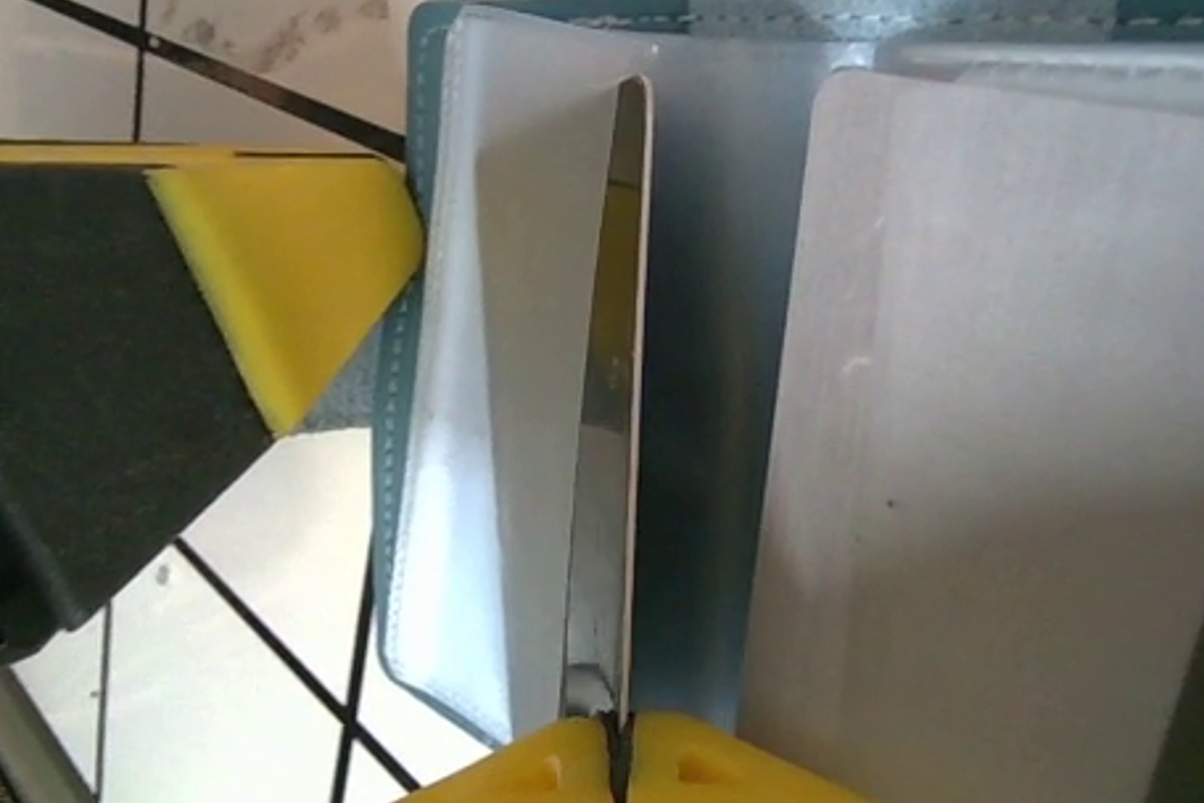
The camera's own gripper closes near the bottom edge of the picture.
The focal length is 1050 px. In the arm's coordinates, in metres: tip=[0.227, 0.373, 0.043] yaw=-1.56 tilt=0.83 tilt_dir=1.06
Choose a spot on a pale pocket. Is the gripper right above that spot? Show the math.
Pale pocket: pixel (497, 360)
Going straight down, the gripper lands at: (732, 727)
Error right in the image ≈ -0.037 m
Error up in the image ≈ 0.036 m
Image right, in the arm's axes = (cos(yaw), sin(yaw)) = (cos(-1.56), sin(-1.56)) = (0.011, -1.000)
Image up, in the arm's axes = (-sin(yaw), cos(yaw)) = (1.000, 0.011)
Move = error right * image right + error up * image up = -0.037 * (0.011, -1.000) + 0.036 * (1.000, 0.011) = (0.036, 0.037) m
New position = tip + move = (0.227, 0.373) + (0.036, 0.037) = (0.263, 0.410) m
Distance to move = sqrt(0.036^2 + 0.037^2) = 0.052 m
Lined up (within 0.02 m)? 0.052 >= 0.02, so no
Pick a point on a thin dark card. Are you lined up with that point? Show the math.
Thin dark card: pixel (600, 439)
Going straight down, the gripper lands at: (732, 727)
Error right in the image ≈ -0.015 m
Error up in the image ≈ 0.029 m
Image right, in the arm's axes = (cos(yaw), sin(yaw)) = (cos(-1.56), sin(-1.56)) = (0.011, -1.000)
Image up, in the arm's axes = (-sin(yaw), cos(yaw)) = (1.000, 0.011)
Move = error right * image right + error up * image up = -0.015 * (0.011, -1.000) + 0.029 * (1.000, 0.011) = (0.029, 0.015) m
New position = tip + move = (0.227, 0.373) + (0.029, 0.015) = (0.256, 0.388) m
Distance to move = sqrt(0.029^2 + 0.015^2) = 0.033 m
Lined up (within 0.02 m)? 0.033 >= 0.02, so no
